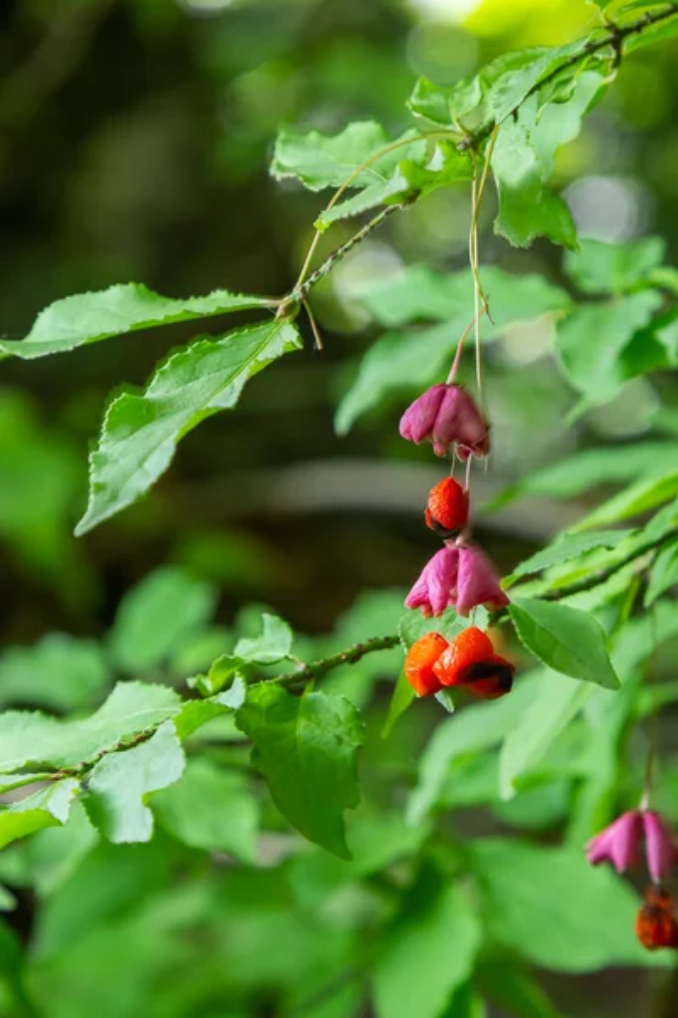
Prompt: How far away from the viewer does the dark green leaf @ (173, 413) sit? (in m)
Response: 0.226 m

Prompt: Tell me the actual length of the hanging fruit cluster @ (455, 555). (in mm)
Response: 41 mm

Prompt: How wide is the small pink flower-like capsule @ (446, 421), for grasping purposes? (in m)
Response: 0.012 m

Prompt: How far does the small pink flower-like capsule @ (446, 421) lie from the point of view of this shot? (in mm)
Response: 239 mm

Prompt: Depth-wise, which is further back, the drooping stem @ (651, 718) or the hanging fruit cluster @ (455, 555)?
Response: the drooping stem

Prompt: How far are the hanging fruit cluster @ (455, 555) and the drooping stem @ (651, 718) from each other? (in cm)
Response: 10.3 cm

